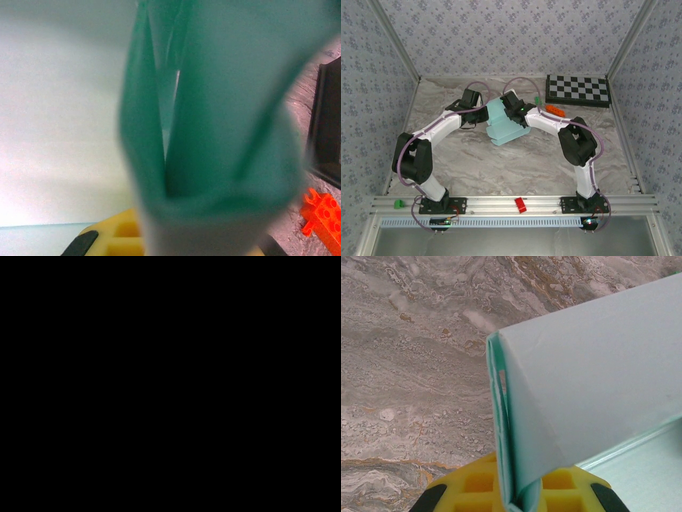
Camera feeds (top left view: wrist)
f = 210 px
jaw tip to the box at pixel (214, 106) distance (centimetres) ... 15.0
